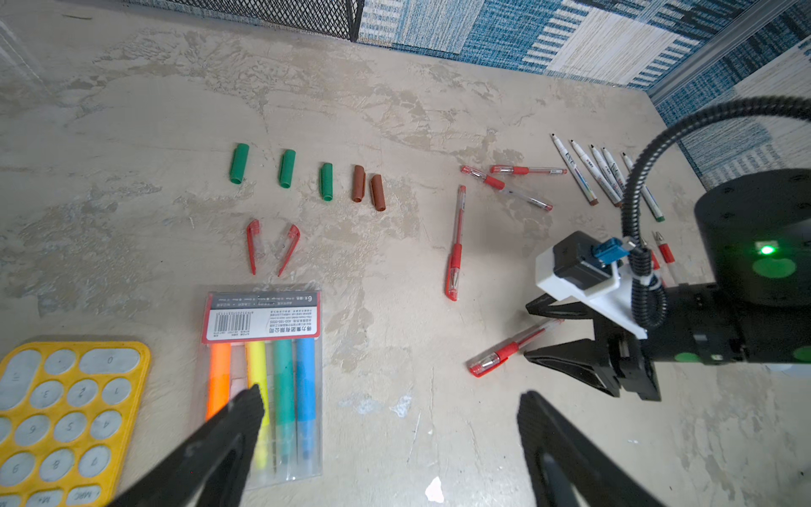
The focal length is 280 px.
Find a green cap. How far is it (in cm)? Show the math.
Pixel: (327, 166)
Edge pixels: (326, 163), (326, 200)
Span in the image = 200 - 163 = 37 px
Actual span ≈ 4.3 cm
Distance from the camera = focal length × actual span / span in the image = 280 × 4.3 / 37 = 32.5 cm
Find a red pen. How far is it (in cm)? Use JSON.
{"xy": [454, 265], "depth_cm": 32.6}
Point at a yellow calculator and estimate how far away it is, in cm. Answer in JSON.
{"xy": [72, 386], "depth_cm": 19.5}
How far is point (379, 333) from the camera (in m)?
0.28
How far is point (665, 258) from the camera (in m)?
0.46
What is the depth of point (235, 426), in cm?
8.1
